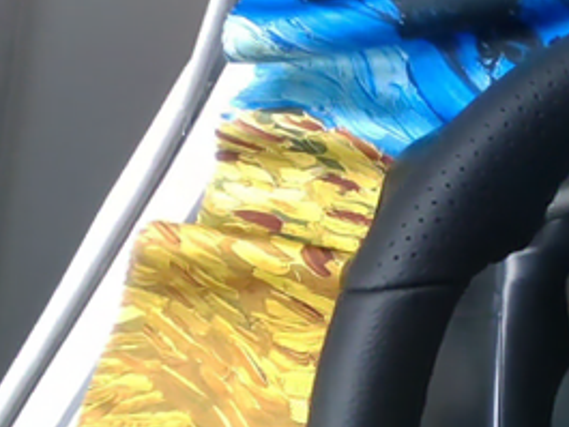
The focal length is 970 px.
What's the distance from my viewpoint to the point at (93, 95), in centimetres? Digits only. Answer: 90.8
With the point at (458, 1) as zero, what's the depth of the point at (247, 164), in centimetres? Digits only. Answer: 7.7
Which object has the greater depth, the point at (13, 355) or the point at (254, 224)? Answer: point at (13, 355)
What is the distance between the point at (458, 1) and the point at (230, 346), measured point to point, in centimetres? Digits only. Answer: 24.0
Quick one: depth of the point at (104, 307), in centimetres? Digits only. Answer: 63.2
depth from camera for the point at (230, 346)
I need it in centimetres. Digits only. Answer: 58.2
